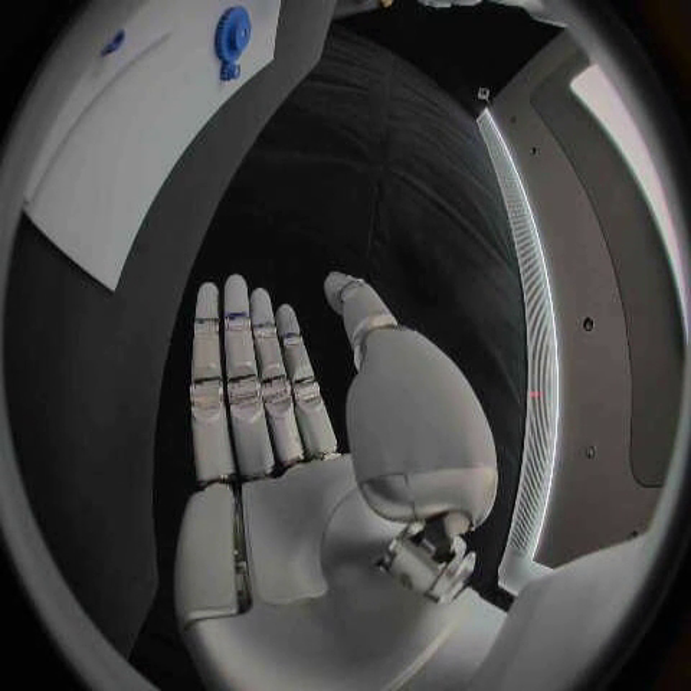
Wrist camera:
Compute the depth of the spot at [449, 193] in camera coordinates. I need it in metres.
0.935
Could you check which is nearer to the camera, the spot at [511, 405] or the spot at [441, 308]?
spot at [441, 308]
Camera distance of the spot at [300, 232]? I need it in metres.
0.591
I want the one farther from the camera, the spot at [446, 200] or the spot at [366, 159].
spot at [446, 200]
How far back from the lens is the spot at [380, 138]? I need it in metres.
0.804
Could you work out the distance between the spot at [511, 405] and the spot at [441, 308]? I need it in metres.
0.760
